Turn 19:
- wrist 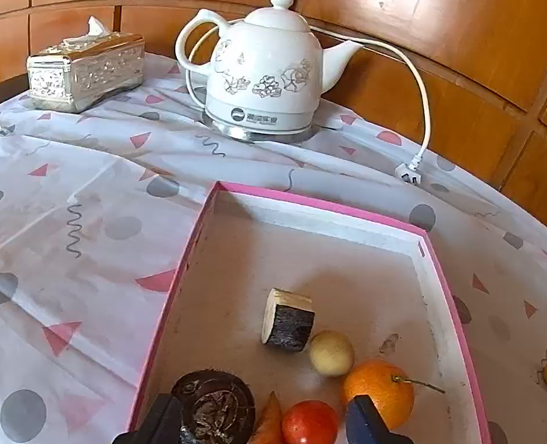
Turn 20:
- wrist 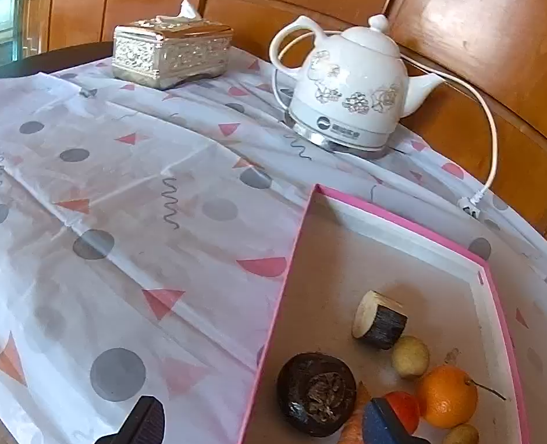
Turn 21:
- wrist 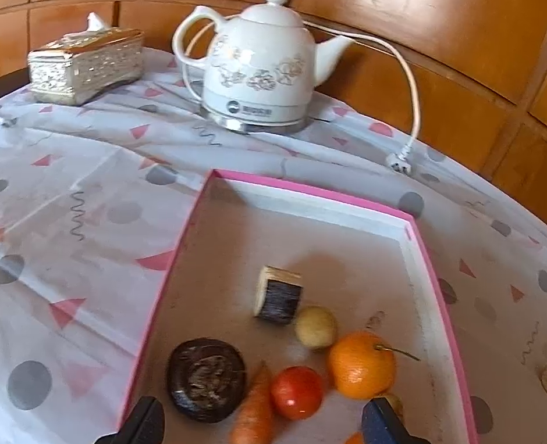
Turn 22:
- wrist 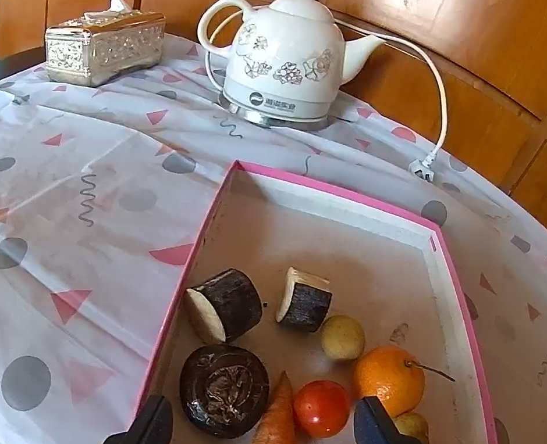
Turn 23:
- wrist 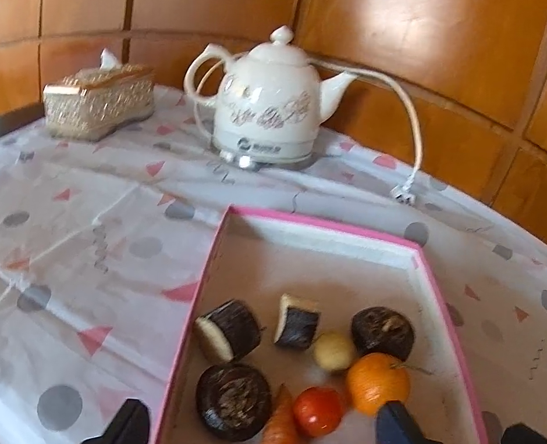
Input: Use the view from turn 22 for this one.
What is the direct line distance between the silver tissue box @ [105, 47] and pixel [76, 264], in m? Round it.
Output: 0.39
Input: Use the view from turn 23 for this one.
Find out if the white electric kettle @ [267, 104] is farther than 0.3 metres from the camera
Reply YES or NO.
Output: YES
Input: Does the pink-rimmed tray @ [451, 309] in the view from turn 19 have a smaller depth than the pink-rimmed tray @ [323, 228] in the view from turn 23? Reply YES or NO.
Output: YES
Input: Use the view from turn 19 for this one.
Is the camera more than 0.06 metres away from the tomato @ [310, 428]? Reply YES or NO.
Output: YES
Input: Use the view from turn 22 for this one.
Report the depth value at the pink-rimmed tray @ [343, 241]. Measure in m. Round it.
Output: 0.29
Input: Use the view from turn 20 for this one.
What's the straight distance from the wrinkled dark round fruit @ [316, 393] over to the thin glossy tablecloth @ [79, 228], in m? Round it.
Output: 0.20
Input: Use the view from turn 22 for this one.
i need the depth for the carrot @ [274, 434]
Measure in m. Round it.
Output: 0.13
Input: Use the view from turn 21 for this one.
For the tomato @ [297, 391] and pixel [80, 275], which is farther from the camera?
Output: pixel [80, 275]
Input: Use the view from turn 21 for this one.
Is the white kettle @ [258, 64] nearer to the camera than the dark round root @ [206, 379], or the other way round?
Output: dark round root
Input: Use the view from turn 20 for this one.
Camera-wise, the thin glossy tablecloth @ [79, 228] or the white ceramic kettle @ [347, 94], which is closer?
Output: thin glossy tablecloth
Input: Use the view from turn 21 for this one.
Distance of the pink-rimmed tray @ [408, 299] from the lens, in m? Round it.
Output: 0.27
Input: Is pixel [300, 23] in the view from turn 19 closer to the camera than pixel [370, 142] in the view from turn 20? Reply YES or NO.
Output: YES
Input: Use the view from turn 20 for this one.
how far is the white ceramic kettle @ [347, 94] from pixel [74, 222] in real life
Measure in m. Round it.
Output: 0.34
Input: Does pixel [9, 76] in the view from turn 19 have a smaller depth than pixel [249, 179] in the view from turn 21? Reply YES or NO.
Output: NO
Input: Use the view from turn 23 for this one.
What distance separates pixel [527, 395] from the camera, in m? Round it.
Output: 0.23
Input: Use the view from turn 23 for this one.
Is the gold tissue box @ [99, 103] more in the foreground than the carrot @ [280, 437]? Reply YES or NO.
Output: NO
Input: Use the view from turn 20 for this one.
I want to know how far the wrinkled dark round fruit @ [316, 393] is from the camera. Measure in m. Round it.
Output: 0.16
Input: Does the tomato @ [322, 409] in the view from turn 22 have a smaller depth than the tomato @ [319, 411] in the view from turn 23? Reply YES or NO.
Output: YES
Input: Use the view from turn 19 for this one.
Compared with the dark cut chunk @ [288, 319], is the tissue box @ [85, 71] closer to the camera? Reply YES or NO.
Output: NO
